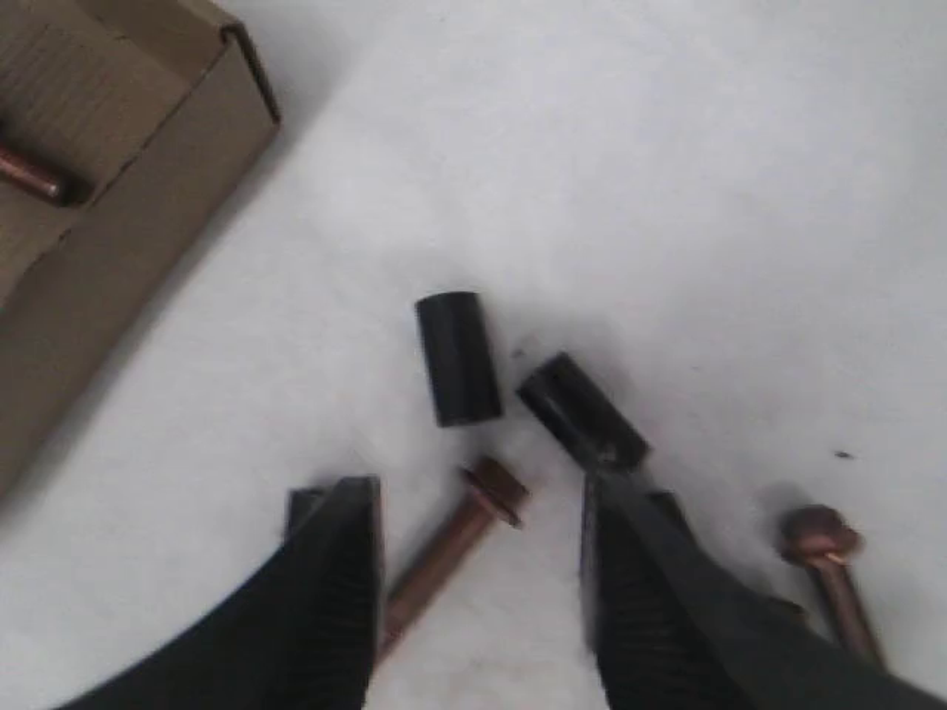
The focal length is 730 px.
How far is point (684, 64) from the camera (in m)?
0.24
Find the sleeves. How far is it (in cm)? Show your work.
Pixel: (456, 360)
Endpoints: (445, 293), (471, 424)
Size in pixels = √((471 − 445)² + (424 − 293)²) = 134 px
Physical size ≈ 3.8 cm
Depth = focal length × physical size ÷ size in pixels = 730 × 3.8 ÷ 134 = 20.7 cm
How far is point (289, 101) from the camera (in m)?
0.22
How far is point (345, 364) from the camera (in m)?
0.21
